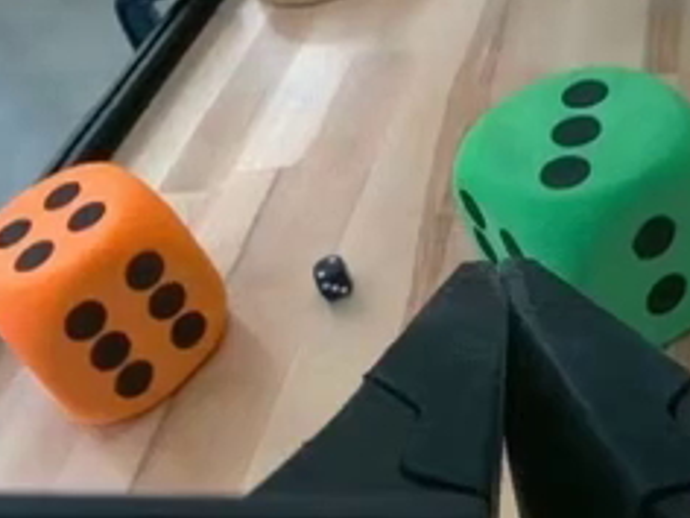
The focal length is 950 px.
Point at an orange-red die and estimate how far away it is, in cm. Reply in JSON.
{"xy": [92, 282], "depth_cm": 36.3}
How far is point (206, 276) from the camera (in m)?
0.399
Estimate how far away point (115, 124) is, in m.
0.588
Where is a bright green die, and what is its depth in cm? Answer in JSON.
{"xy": [597, 188], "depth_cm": 30.2}
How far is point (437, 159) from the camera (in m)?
0.473
